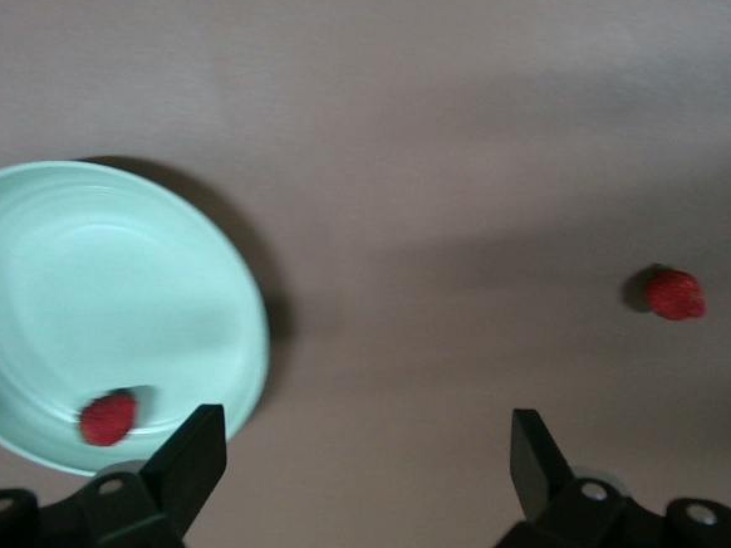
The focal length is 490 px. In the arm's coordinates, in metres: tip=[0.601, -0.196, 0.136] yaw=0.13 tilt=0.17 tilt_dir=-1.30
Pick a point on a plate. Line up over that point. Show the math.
Plate: pixel (69, 260)
Where the gripper would land: (377, 296)
Gap right in the image ≈ -0.183 m
Gap up in the image ≈ 0.027 m
Image right, in the arm's axes = (cos(yaw), sin(yaw)) = (cos(0.13), sin(0.13)) = (0.992, 0.130)
Image up, in the arm's axes = (-sin(yaw), cos(yaw)) = (-0.130, 0.992)
Move = gap right · image right + gap up · image up = -0.183 · (0.992, 0.130) + 0.027 · (-0.130, 0.992) = (-0.185, 0.003) m
New position = tip + move = (0.601, -0.196) + (-0.185, 0.003) = (0.416, -0.193) m
Length of the move = √((-0.185)² + 0.003²) = 0.185 m
Lined up before moving (within 0.02 m)? 0.185 ≥ 0.02, so no
